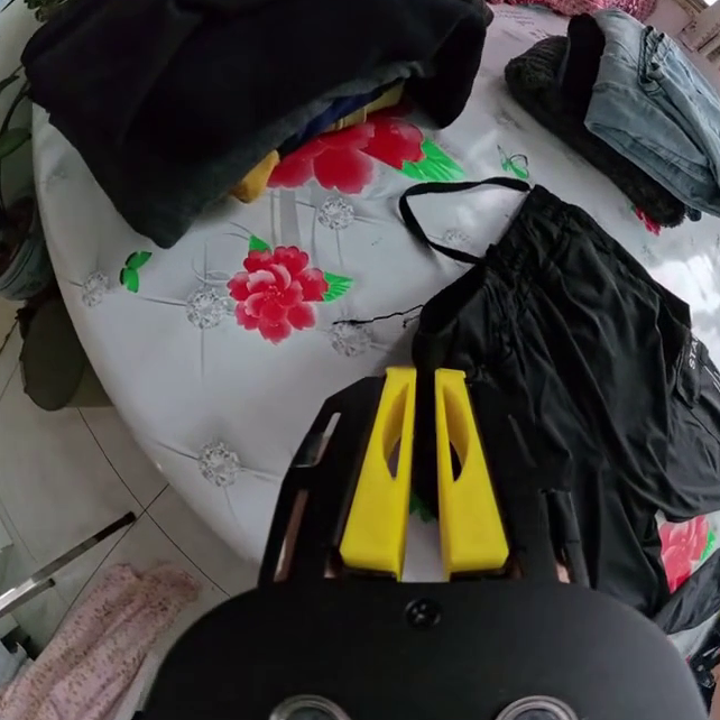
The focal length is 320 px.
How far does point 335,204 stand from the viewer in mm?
318

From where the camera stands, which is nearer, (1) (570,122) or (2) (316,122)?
(2) (316,122)

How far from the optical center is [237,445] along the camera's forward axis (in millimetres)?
267

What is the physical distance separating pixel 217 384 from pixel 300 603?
9.97 inches

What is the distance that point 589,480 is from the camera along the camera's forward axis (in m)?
0.30

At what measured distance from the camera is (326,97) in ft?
0.68

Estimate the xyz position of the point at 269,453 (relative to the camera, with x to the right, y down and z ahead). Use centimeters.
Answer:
(-8.2, 8.1, 26.9)

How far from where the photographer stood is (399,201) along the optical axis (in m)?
0.33

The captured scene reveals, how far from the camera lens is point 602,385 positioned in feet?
1.02

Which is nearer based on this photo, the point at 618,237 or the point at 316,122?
the point at 316,122

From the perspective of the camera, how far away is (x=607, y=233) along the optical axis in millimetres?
337

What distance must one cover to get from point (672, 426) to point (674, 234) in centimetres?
42.2

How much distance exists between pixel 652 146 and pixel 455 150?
32.9cm

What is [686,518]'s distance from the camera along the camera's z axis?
29.8 cm

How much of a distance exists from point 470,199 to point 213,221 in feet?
0.96

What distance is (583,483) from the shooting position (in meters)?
0.30

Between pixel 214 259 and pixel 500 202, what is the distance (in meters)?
0.34

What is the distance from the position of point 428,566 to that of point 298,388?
0.22 metres

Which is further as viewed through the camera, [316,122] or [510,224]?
[510,224]

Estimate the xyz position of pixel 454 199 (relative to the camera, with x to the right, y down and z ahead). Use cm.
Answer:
(10.5, -19.4, 33.6)

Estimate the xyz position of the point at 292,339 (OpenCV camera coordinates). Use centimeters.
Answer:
(-6.3, -1.9, 29.2)
